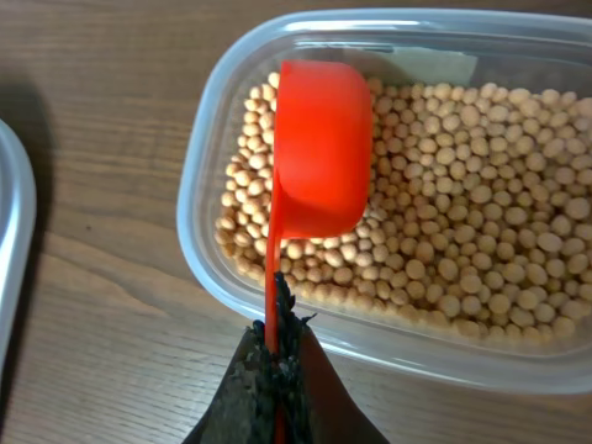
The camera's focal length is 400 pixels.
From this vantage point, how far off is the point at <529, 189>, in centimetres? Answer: 15.0 centimetres
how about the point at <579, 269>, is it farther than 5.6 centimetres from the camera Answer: yes
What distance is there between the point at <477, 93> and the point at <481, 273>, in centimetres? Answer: 6.7 centimetres
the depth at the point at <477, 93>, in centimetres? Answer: 15.5 centimetres
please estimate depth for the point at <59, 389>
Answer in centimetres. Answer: 23.1 centimetres
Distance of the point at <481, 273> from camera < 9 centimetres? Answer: no
